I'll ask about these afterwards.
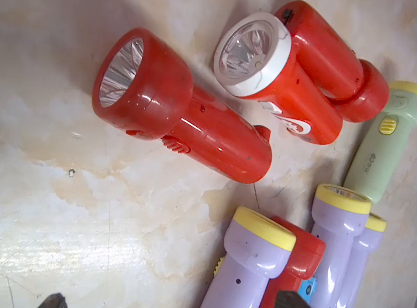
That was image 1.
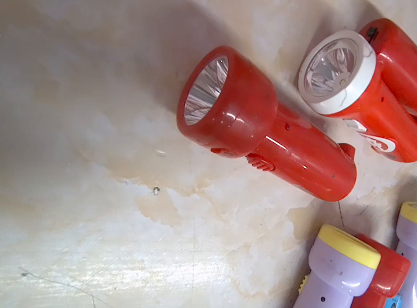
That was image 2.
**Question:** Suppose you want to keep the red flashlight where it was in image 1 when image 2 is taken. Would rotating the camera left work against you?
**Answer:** Yes

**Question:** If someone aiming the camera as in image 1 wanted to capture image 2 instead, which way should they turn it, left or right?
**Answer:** Left

